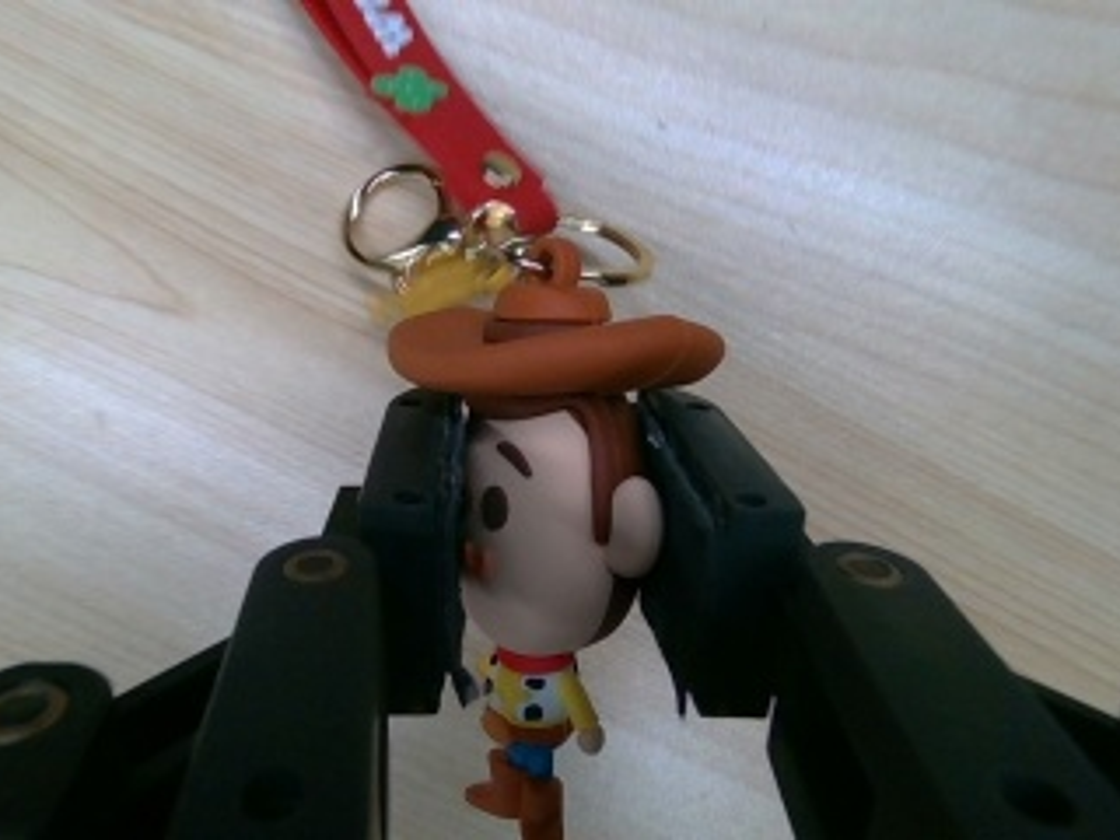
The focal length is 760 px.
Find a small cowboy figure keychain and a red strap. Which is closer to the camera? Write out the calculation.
Small cowboy figure keychain: at (544, 362), depth ≈ 8.8 cm
Red strap: at (463, 131), depth ≈ 12.3 cm
Depths: 8.8 < 12.3
Closer: small cowboy figure keychain
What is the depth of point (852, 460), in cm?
15.4
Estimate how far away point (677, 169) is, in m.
0.152
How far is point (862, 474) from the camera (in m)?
0.154
